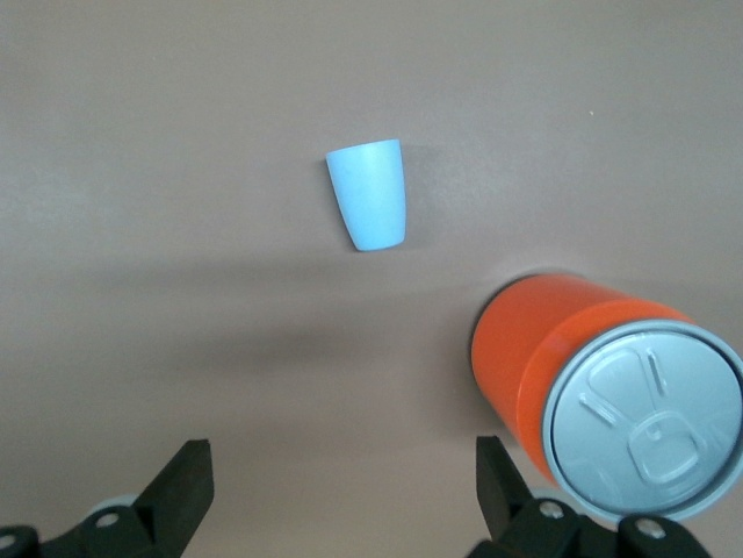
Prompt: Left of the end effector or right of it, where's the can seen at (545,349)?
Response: I'm going with right.

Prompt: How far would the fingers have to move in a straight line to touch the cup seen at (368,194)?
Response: Approximately 311 millimetres.

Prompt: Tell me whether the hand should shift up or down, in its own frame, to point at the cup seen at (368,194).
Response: Move the gripper up.

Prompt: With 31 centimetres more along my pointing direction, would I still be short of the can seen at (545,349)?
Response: No

